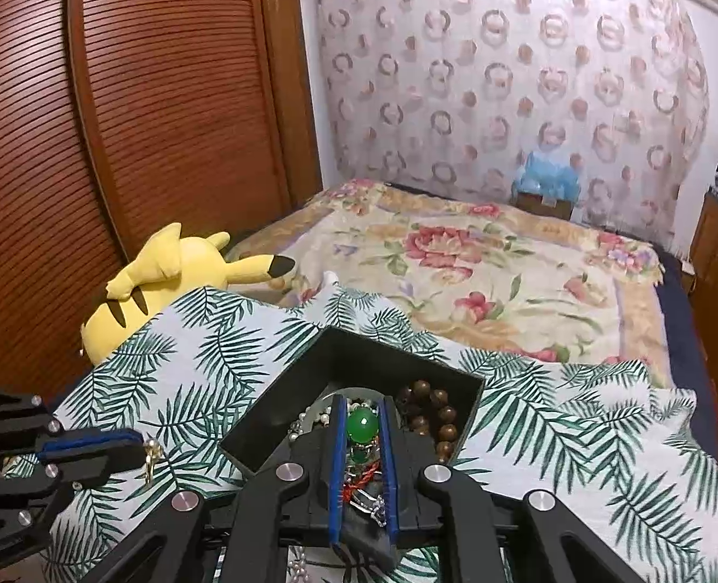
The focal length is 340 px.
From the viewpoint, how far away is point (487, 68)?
144.4cm

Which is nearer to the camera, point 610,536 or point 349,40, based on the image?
point 610,536

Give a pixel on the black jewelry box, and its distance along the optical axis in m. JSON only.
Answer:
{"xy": [277, 421], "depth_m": 0.228}

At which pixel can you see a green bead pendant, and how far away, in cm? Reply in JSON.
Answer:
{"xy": [363, 426], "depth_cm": 11.0}

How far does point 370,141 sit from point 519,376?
1.889m

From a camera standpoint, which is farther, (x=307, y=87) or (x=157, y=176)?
(x=307, y=87)

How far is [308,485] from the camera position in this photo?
74 millimetres

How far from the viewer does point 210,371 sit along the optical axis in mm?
312

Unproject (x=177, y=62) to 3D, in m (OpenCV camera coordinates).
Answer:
(-0.552, -0.724, 0.754)

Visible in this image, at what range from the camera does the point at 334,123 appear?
210.4 cm

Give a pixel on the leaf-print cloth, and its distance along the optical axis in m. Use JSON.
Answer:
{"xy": [189, 371], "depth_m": 0.315}

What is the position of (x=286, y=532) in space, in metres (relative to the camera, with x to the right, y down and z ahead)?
(-0.017, 0.054, 0.061)

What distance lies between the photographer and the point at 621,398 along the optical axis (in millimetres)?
395

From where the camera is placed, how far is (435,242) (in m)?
1.065

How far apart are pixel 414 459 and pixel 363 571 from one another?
0.146 metres

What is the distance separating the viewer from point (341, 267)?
3.199 ft

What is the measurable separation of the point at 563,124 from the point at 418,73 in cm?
85.5

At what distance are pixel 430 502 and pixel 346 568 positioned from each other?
0.153 meters

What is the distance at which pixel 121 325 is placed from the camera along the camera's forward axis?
0.570m
